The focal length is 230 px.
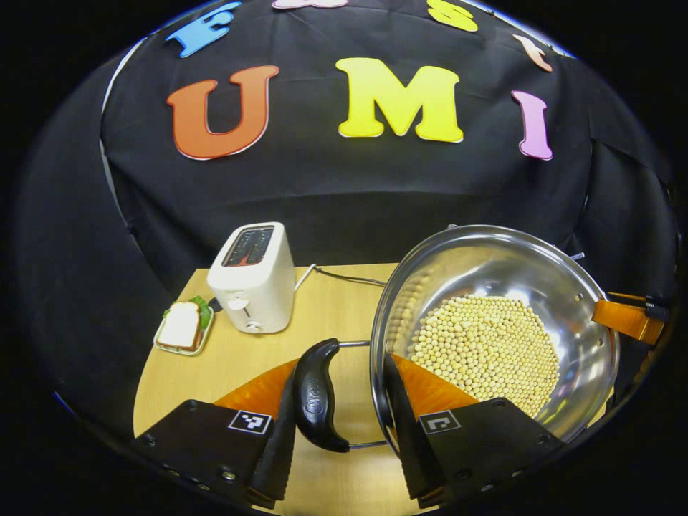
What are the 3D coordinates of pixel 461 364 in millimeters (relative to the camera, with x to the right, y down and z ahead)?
(96, 99, 151)

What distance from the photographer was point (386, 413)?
85 millimetres

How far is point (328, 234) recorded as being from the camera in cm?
64.2

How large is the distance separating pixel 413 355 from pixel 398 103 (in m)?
0.607

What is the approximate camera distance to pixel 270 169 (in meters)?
0.515

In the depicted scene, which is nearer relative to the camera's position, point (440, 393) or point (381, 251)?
point (440, 393)

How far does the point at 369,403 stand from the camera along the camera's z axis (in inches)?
11.05

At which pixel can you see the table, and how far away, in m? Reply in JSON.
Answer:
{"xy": [325, 307], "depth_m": 0.466}

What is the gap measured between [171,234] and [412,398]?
74.1 cm

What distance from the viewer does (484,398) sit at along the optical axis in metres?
0.126

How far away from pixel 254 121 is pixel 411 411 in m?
0.621

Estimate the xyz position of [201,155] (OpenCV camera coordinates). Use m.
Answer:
(-0.366, -0.300, 0.449)

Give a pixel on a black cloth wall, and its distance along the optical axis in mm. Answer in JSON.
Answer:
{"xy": [354, 193], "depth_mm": 580}

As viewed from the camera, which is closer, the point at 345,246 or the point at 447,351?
the point at 447,351

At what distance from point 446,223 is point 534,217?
369 millimetres

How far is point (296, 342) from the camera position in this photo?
0.393 metres

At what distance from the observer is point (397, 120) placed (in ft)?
1.557

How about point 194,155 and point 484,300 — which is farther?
point 194,155

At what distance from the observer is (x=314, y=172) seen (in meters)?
0.538
